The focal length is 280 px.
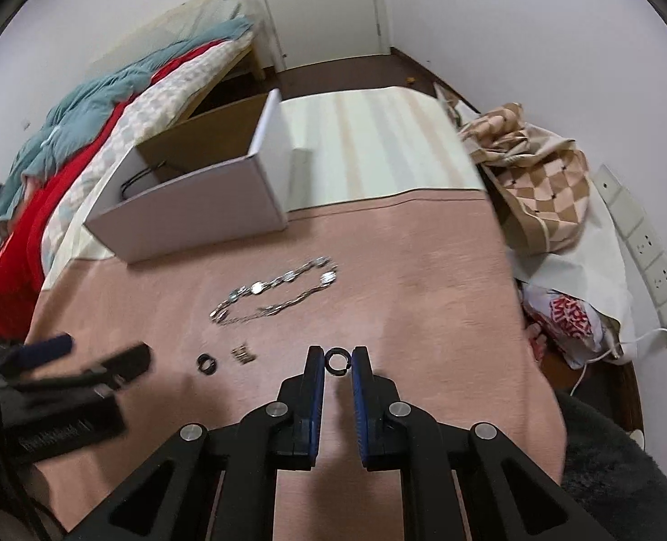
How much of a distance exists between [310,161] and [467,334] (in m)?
0.207

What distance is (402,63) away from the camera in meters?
1.622

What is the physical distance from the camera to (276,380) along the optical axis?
151mm

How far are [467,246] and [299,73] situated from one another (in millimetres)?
2182

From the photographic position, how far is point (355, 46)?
68.04 inches

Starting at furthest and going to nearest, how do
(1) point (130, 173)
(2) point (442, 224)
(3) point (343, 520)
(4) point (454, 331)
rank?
(1) point (130, 173)
(2) point (442, 224)
(4) point (454, 331)
(3) point (343, 520)

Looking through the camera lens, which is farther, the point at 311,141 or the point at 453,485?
the point at 311,141

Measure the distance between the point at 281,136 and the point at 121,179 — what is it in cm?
17.7

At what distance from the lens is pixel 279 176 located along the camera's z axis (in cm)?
20.2

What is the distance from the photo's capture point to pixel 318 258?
0.630ft

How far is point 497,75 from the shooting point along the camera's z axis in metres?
0.715

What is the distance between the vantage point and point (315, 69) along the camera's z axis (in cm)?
173.6

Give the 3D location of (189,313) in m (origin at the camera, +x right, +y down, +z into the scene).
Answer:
(-0.107, 0.031, 0.186)

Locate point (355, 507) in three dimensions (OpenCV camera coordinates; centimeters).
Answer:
(1.1, 12.1, 10.5)

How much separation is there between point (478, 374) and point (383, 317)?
6.6 cm

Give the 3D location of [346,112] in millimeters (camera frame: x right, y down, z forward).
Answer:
(15, -192, 301)

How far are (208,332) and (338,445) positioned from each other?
112 millimetres

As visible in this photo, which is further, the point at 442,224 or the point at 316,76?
the point at 316,76

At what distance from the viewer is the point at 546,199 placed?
18.93 inches

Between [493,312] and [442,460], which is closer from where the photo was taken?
[442,460]

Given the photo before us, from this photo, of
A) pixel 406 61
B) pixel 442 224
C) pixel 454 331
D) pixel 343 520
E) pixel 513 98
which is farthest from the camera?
pixel 406 61

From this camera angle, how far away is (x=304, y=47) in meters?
1.706
